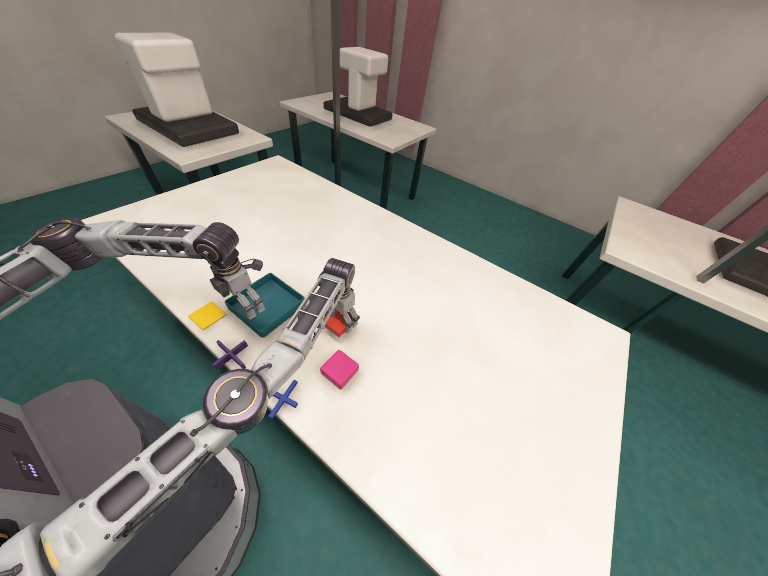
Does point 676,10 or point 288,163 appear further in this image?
point 676,10

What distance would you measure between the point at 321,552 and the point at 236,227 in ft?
4.93

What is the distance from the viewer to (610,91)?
2438 millimetres

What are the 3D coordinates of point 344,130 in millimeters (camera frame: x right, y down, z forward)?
(-353, -1407, 2414)

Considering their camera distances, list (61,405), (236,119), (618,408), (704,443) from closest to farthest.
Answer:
(61,405), (618,408), (704,443), (236,119)

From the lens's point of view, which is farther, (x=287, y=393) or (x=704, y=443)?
(x=704, y=443)

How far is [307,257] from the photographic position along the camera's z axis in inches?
47.85

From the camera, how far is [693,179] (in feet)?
7.67

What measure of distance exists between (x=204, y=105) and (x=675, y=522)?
3.85 metres

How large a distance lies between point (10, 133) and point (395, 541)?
13.426 ft

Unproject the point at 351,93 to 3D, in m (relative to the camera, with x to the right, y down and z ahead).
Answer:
(-0.293, -1.753, 2.435)

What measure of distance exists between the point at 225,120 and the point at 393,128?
4.576 ft

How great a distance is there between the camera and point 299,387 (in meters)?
0.83

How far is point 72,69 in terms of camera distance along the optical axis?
2322mm

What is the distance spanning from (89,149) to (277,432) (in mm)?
3356

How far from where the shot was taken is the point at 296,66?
12.637ft

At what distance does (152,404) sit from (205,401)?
144.8cm

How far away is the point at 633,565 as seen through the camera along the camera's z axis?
125.0 cm

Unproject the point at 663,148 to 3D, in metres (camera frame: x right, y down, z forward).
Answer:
(2.525, -1.260, 2.441)

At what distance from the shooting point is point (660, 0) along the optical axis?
2.03 m

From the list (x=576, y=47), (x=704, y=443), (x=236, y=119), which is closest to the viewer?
(x=704, y=443)

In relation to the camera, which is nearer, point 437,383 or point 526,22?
point 437,383

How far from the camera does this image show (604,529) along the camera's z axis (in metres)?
0.68
